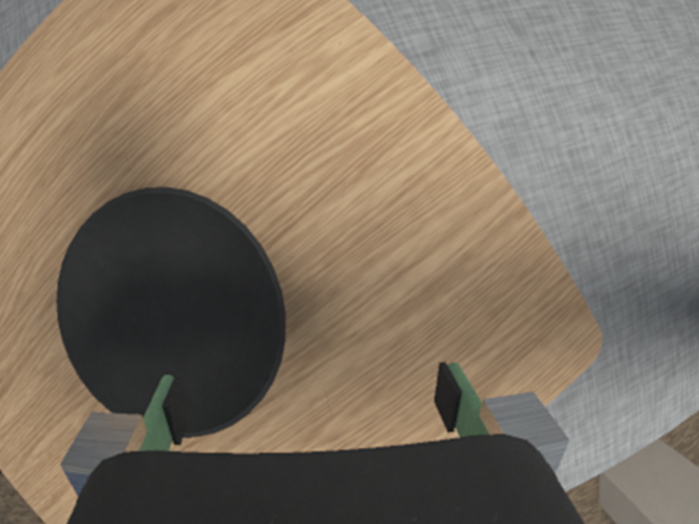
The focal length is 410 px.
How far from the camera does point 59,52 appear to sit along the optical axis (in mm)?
207

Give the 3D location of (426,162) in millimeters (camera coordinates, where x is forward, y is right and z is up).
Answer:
(219, 43, 55)

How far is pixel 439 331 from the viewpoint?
0.227 metres

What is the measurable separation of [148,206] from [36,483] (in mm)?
261

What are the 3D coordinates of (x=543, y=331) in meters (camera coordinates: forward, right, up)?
(0.228, 0.119, -0.041)

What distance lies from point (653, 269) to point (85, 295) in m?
0.366

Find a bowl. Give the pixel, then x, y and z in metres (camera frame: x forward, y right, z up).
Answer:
[171,307], at (0.218, -0.102, -0.026)

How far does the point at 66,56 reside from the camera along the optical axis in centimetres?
20.8

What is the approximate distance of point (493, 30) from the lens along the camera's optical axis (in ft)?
0.703

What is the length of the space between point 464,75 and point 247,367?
20.7 cm

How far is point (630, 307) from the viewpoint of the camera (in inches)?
9.03

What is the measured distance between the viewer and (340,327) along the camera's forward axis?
22.5cm

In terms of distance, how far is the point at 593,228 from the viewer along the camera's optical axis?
0.738ft

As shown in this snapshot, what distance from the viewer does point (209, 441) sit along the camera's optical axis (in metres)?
0.229
